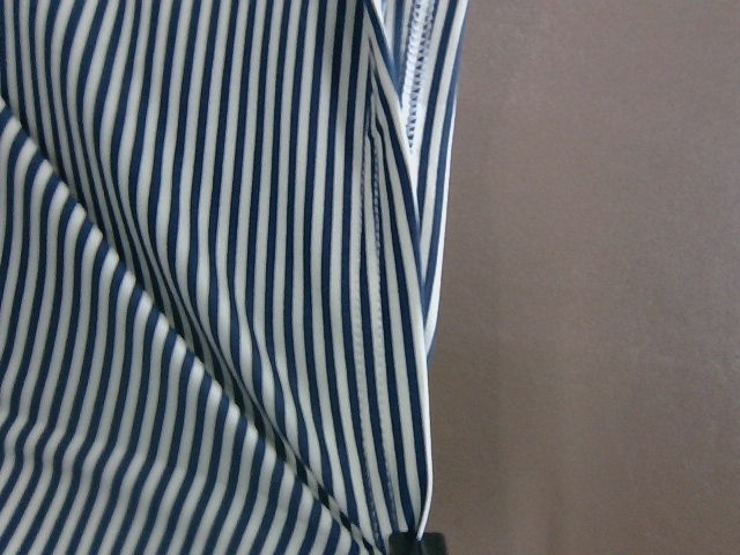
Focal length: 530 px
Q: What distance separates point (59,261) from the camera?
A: 173 millimeters.
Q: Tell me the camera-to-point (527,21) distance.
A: 198 millimeters.
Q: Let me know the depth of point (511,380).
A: 184 millimeters.
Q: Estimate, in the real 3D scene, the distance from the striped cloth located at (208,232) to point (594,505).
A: 159 millimeters.
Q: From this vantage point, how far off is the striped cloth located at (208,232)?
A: 174 millimeters.
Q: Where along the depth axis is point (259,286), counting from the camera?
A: 173 millimeters.
